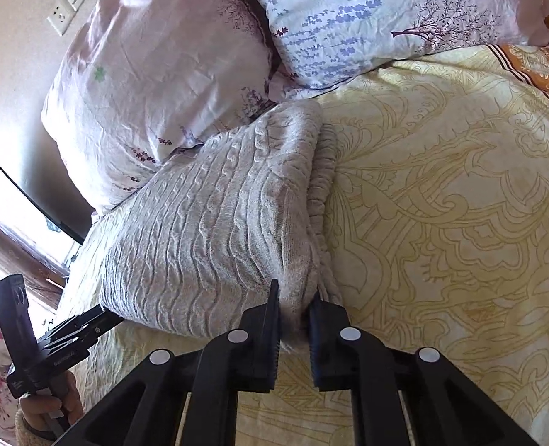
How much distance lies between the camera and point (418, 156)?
15.2 centimetres

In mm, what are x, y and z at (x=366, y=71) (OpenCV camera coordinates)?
(107, -183, 254)

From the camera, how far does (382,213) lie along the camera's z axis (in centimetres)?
14.4

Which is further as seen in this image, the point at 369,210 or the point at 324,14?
the point at 324,14

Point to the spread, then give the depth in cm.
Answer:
(462, 222), 11.0 cm

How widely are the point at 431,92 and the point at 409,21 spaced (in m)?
0.086

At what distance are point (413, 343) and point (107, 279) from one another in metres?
0.229

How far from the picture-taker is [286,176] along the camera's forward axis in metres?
0.129

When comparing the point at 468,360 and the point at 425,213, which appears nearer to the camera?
the point at 468,360

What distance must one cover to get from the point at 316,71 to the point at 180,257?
255mm

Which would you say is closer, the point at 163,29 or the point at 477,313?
the point at 477,313

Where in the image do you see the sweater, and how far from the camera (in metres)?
(213, 243), 0.139 metres

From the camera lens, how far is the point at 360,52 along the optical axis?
222mm

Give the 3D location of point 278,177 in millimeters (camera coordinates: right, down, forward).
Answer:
(2, -24, 130)

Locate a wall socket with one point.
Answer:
(64, 7)

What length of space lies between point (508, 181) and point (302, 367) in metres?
0.161

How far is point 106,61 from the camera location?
231 mm

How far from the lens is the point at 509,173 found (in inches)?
4.12

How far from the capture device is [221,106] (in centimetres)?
29.6

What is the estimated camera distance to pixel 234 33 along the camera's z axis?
0.242 m
